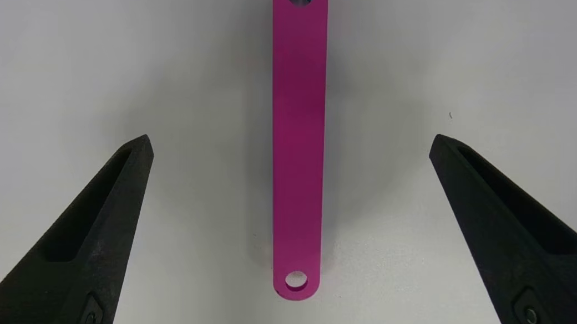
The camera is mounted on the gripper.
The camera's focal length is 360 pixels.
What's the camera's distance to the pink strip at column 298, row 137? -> approximately 0.134m
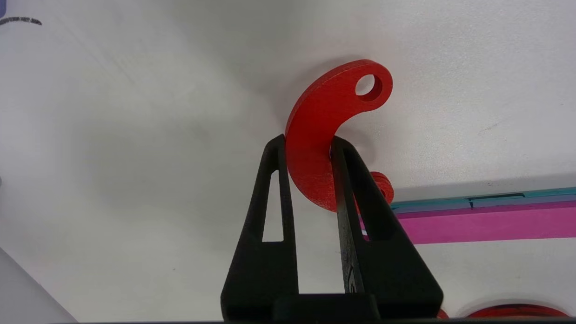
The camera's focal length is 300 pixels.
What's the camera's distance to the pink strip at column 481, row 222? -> approximately 0.146m
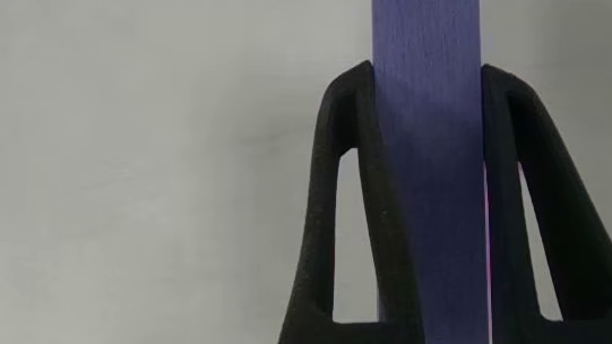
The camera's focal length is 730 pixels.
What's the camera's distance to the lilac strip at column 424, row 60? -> approximately 0.116m
